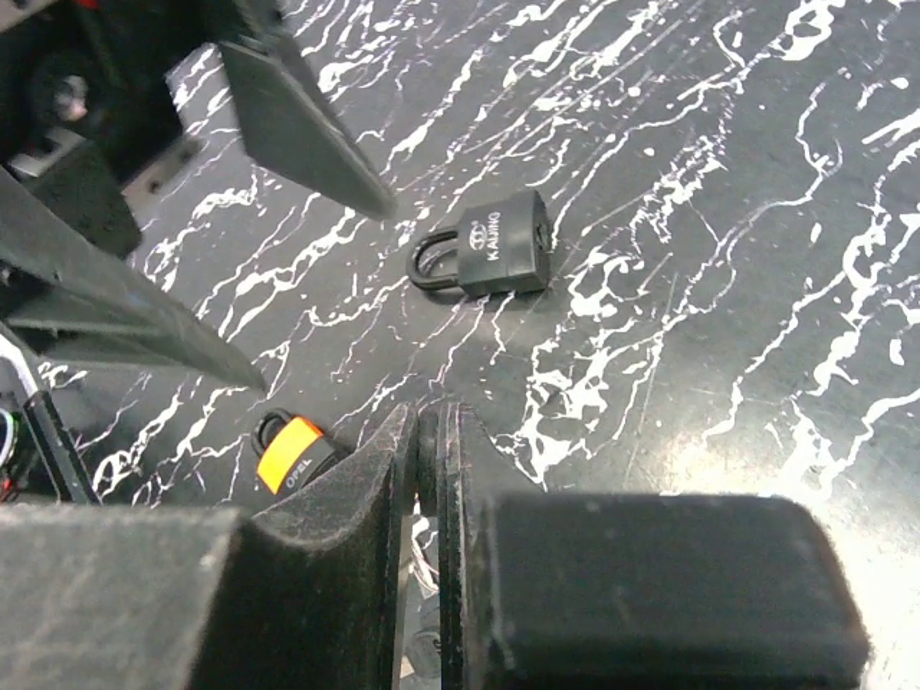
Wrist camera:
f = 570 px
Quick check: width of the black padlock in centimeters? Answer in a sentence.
For the black padlock, the width is 5.3cm.
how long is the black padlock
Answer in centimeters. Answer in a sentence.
Lengthwise, the black padlock comes in at around 8.7cm.
